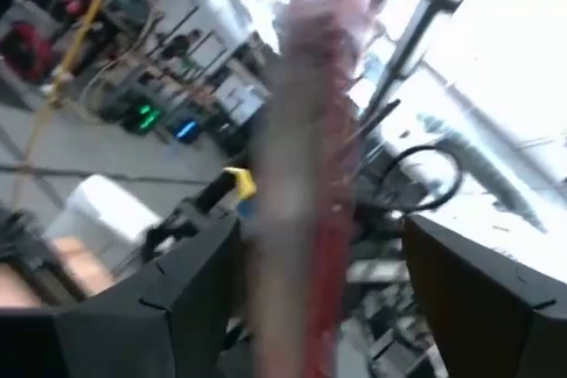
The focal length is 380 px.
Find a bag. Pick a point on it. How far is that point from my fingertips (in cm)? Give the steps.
Where the fingertips would meet: pixel (322, 237), depth ≈ 11.0 cm
Bag: pixel (23, 49), depth ≈ 339.2 cm
Ahead = object depth - fingertip depth = 339.2 - 11.0 = 328.2 cm
Right of the fingertips ≈ -240.6 cm
Down from the fingertips ≈ -112.8 cm
Total distance = √(ahead² + right² + down²) = √(328.2² + (-240.6)² + (-112.8)²) = 422.3 cm
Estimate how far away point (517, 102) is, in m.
3.39
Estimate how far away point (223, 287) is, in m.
0.09
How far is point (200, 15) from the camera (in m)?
4.75
